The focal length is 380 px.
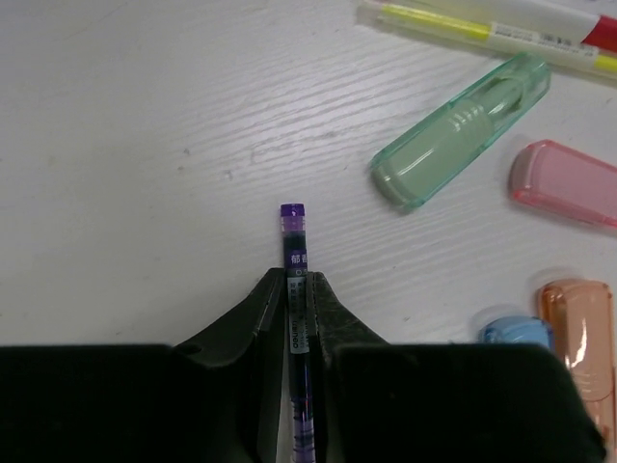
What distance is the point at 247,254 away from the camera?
15.3cm

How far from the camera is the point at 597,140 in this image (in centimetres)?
16.7

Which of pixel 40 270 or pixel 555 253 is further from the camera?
pixel 555 253

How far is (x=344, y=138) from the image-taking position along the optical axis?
0.510 ft

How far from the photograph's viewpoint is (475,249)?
162 millimetres

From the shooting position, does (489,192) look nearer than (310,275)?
No

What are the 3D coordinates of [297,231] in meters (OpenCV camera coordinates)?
(-0.005, -0.002, 0.150)

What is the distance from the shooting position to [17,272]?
144 millimetres

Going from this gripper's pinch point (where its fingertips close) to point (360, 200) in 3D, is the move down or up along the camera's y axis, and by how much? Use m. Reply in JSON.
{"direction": "up", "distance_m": 0.031}

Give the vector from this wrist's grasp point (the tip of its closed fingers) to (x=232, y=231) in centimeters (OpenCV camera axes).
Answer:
(-2.6, -1.9, 0.2)

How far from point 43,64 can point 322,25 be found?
11.0 cm

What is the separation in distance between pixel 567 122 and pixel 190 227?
169 mm

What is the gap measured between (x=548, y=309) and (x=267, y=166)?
5.22 inches

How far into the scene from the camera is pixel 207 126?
150mm

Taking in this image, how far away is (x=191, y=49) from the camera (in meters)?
0.149

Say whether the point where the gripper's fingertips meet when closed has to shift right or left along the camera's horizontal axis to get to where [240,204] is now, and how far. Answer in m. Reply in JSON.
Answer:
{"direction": "left", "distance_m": 0.023}

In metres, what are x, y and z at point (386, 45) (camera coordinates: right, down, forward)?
(0.031, -0.080, 0.156)

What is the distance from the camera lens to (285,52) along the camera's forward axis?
0.499 feet

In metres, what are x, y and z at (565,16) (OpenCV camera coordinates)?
(0.106, -0.092, 0.156)

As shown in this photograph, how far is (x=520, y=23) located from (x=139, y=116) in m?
0.162

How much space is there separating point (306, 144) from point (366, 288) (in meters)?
0.065

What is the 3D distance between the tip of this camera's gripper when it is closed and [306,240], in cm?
1.6

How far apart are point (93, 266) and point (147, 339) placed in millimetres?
35

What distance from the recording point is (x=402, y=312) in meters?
0.159
